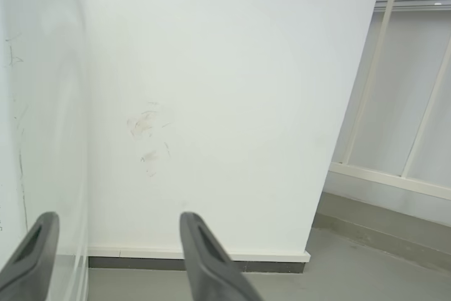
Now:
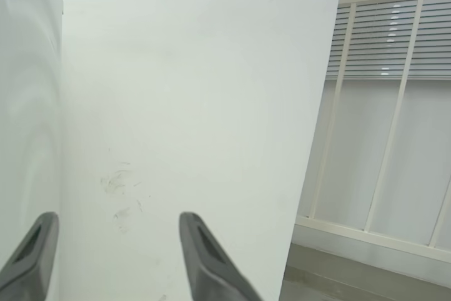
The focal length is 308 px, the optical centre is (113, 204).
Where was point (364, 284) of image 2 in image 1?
[396, 232]
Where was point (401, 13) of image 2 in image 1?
out of view
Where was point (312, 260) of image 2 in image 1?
[342, 208]
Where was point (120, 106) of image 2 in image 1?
[148, 40]
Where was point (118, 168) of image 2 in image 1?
[146, 108]
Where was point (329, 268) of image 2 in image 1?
[360, 215]
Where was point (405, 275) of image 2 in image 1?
[440, 224]
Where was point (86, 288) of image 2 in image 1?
[113, 232]
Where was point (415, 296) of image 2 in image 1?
[449, 245]
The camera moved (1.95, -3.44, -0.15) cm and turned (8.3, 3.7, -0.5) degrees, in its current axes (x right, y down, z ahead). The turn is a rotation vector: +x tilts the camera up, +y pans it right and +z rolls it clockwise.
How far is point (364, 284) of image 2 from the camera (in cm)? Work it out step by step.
Match in image 1: (396, 232)
Lens distortion: too large to triangulate
Depth ≈ 122.3 cm
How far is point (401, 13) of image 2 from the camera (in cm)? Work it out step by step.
Match in image 1: out of view, so can't triangulate
Depth ≈ 107.0 cm
